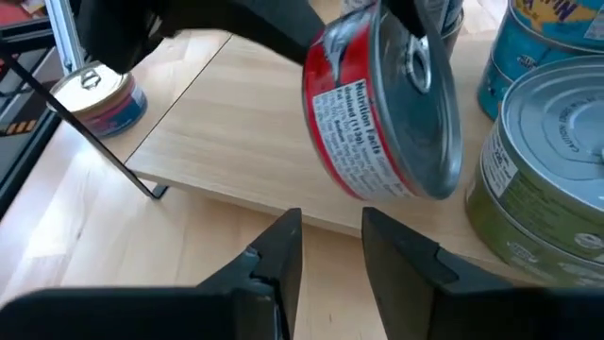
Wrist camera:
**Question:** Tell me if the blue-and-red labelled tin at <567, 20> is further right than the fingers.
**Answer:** yes

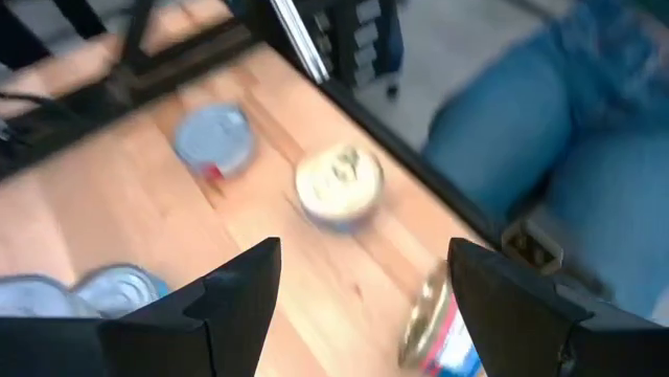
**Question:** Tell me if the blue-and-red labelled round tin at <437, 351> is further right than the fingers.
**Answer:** yes

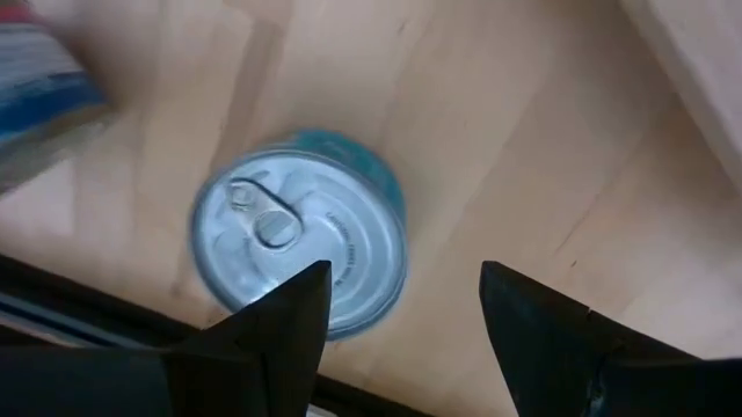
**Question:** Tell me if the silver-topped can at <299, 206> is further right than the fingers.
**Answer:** no

